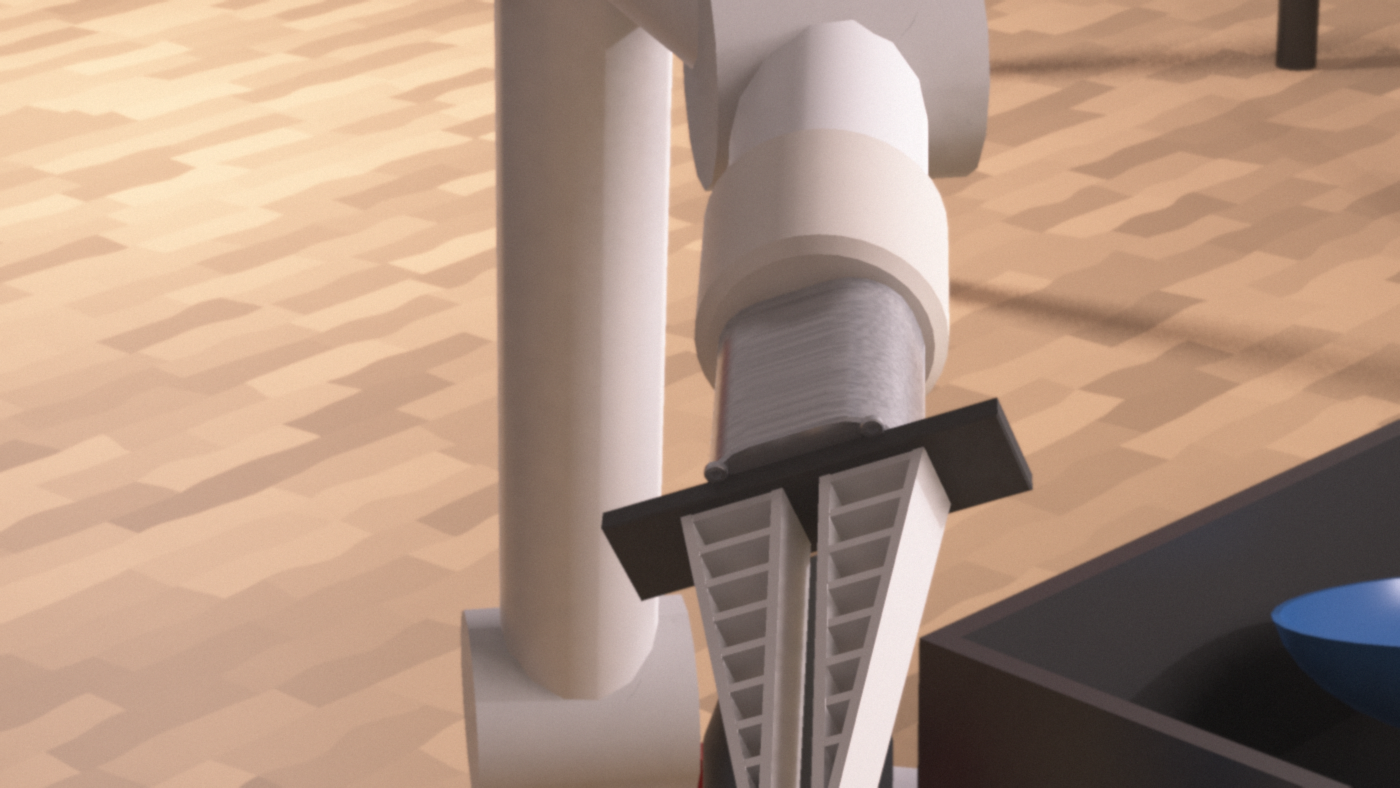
distance from camera to point (1014, 644), in feet?
I'd estimate 4.0 feet.

Is point (137, 331) nearer than 12 feet to the camera or not? Return a boolean.
True

From the camera's point of view, is point (800, 378) more than 1 foot away? Return a boolean.
True

distance from camera to point (1349, 306), in feet?
Looks like 6.1 feet.

I want to know how far point (1254, 489) is from the camera. Answer in feet.
Maybe 4.3 feet.

What is the Euclidean distance between point (1097, 705) and point (137, 331), in feet?
Around 2.8 feet.

Now determine: point (1097, 705) or point (396, 502), which is farther from the camera?
Probably point (396, 502).

